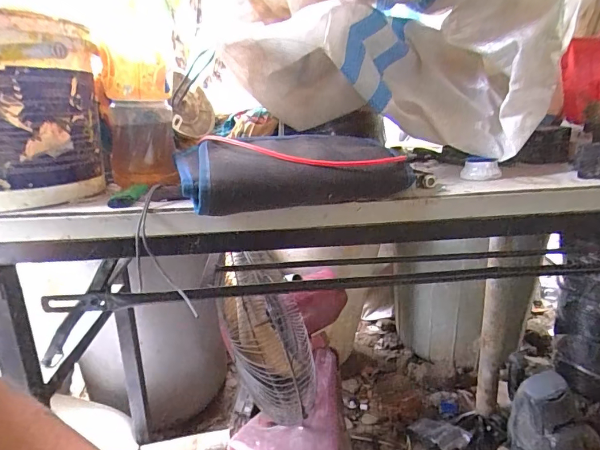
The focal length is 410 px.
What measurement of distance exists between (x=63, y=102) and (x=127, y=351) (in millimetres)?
598

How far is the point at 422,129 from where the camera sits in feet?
1.672

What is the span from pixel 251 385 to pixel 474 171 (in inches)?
24.66

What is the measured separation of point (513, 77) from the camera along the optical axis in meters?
0.491

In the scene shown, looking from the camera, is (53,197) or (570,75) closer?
(53,197)

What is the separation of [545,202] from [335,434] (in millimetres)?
665

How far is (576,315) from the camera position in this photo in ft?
3.605

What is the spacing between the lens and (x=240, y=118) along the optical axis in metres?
0.591

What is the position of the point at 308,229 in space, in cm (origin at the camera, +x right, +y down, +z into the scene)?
(1.0, 0.5, 44.3)

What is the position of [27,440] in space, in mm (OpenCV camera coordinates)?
(-190, 150, 287)

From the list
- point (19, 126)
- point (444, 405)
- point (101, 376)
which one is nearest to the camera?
point (19, 126)

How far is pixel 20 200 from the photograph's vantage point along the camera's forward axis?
41.8 cm

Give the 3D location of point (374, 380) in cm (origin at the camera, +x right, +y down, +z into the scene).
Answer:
(23.3, 48.4, 128.7)

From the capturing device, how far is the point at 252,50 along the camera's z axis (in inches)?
18.48

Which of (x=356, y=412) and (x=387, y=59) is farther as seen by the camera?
(x=356, y=412)

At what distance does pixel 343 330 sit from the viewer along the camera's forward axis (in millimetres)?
1199

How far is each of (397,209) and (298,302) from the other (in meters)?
0.553

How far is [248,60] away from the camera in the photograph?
19.23 inches

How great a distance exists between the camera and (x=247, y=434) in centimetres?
93.2

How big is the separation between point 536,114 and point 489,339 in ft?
2.136

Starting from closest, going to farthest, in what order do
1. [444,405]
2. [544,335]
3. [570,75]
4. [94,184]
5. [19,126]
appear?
[19,126]
[94,184]
[570,75]
[444,405]
[544,335]

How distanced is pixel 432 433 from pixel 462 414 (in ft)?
0.389

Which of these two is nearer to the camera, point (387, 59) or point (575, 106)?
point (387, 59)
